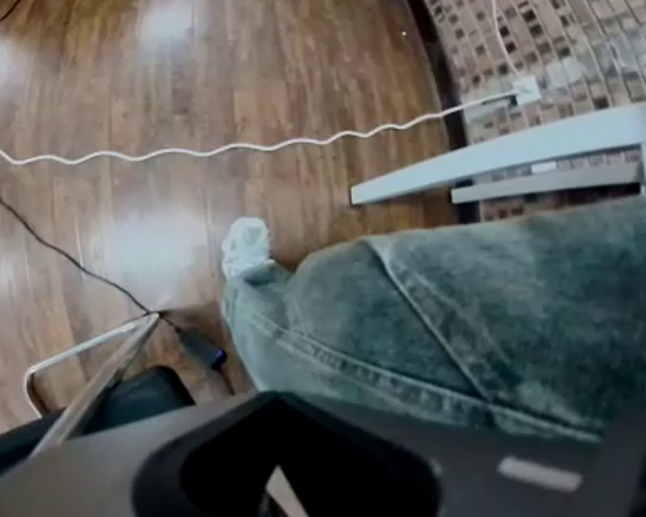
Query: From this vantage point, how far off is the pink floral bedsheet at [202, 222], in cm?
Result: not in frame
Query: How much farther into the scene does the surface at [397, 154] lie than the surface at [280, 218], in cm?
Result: 23.4
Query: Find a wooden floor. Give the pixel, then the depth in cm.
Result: [139, 101], 49.6 cm
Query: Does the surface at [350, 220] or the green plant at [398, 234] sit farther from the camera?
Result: no green plant in view
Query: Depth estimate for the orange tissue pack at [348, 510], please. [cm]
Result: no orange tissue pack in this image
